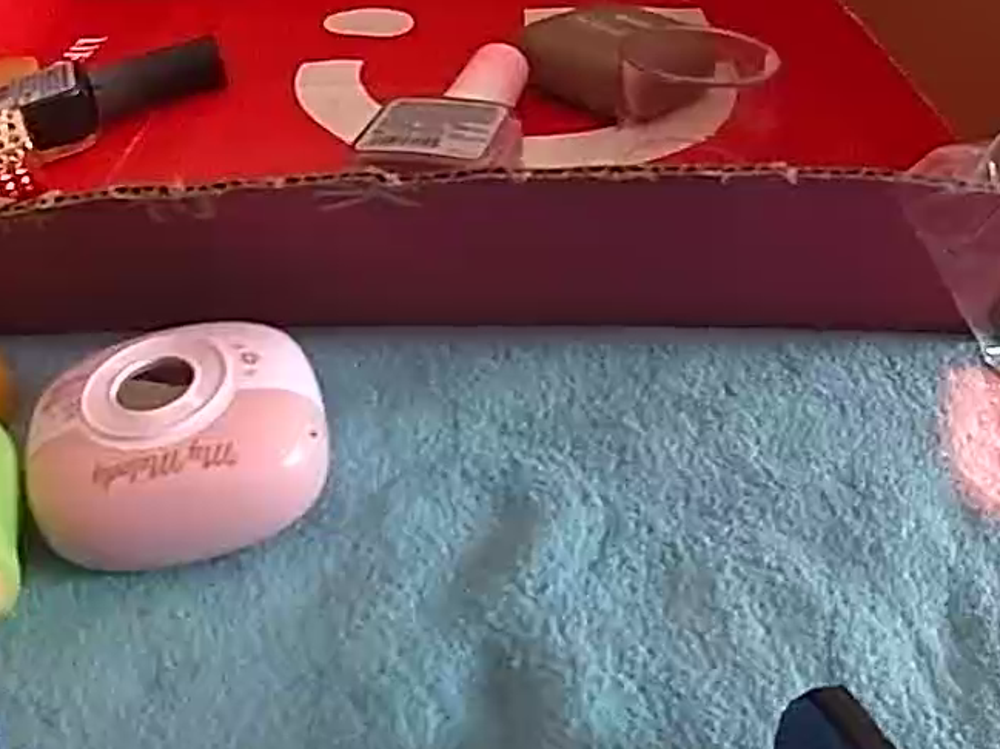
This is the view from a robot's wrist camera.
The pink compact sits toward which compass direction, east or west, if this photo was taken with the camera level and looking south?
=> east
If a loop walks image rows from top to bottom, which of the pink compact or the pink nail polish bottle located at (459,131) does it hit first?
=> the pink nail polish bottle
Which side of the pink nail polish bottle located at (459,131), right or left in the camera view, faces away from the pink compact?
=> right
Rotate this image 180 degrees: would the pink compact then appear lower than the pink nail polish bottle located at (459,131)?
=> no
